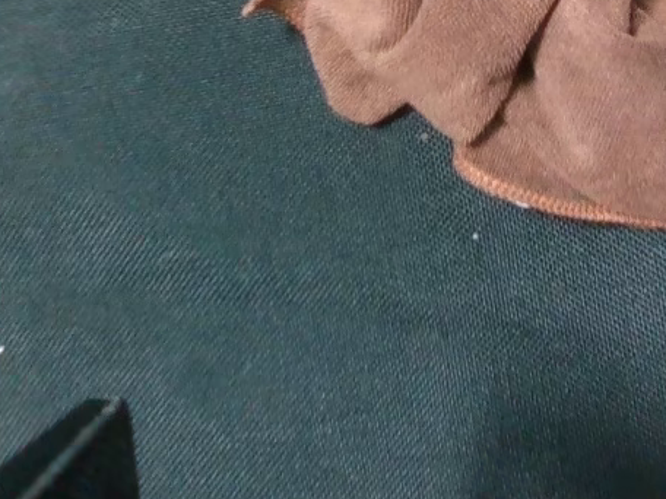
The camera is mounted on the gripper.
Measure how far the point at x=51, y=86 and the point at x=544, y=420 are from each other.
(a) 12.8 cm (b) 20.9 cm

(b)

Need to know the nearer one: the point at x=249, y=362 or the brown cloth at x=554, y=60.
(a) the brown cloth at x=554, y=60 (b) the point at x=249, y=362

(a)

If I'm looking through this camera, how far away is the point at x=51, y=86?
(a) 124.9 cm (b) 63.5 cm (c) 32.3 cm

(c)

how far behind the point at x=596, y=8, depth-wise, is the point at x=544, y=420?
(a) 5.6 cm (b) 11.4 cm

(a)

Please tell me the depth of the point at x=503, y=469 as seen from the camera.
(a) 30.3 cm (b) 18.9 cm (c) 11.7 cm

(a)

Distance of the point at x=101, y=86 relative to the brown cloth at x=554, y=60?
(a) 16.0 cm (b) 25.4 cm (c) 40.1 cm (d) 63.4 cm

(a)

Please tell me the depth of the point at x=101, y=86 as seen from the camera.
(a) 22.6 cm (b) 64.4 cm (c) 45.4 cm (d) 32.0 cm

(d)

